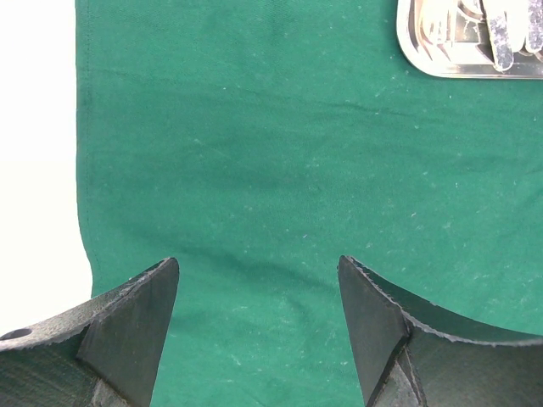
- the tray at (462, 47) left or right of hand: right
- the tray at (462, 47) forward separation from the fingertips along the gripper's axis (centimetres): 13.9
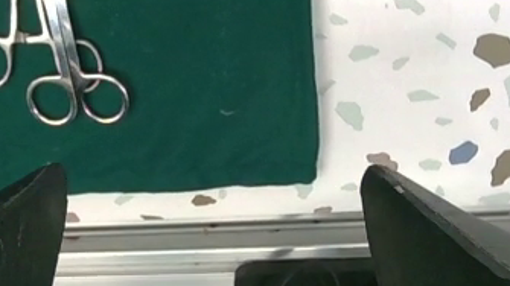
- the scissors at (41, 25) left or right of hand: left
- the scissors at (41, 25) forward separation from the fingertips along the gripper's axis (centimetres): 13.8
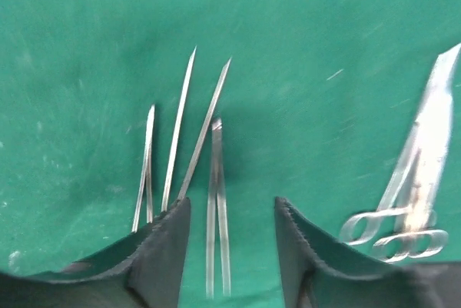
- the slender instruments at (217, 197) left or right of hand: left
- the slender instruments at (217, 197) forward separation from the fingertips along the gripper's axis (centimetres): 2.2
